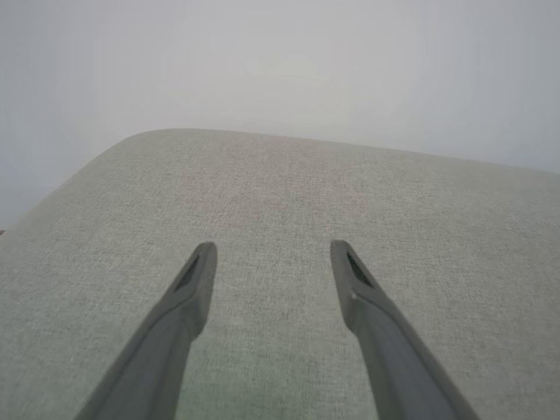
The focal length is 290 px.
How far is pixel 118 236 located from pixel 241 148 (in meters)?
0.175

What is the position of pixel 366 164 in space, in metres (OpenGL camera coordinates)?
(0.094, 0.050, -0.313)

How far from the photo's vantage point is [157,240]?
23.1 centimetres

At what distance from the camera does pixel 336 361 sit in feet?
0.529

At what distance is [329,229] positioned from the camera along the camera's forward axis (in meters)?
0.234

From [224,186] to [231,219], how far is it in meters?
0.054

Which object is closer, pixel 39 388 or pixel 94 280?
pixel 39 388

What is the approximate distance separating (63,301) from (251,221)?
5.70 inches

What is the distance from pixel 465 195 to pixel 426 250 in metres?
0.092

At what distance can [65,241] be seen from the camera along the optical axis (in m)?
0.234

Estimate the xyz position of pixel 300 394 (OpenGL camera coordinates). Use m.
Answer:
(0.010, -0.098, -0.150)

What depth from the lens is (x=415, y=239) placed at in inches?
8.81

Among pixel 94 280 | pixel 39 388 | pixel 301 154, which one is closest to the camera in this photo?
pixel 39 388

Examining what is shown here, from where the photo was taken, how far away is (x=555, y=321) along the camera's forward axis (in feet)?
0.566

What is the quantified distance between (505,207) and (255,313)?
23.5 centimetres

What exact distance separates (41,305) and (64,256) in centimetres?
4.6

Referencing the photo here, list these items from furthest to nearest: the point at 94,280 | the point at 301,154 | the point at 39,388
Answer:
1. the point at 301,154
2. the point at 94,280
3. the point at 39,388

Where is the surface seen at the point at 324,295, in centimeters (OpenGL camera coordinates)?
(2.9, -5.7, -18.9)

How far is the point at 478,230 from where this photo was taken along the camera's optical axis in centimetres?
22.8

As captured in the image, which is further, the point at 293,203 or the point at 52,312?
the point at 293,203

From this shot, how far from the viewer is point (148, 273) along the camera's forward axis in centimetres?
20.7

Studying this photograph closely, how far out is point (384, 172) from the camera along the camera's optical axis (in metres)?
0.298

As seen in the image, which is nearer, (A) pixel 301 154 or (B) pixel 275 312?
(B) pixel 275 312
